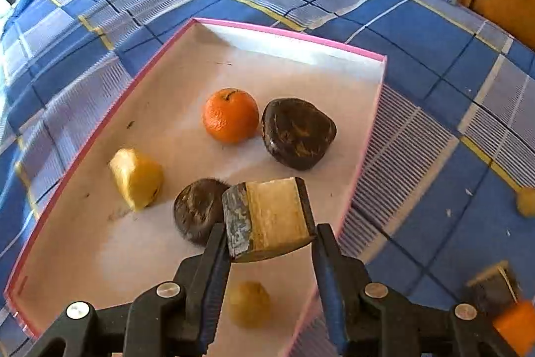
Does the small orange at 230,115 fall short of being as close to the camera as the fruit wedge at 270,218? yes
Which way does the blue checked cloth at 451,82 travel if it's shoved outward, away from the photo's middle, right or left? right
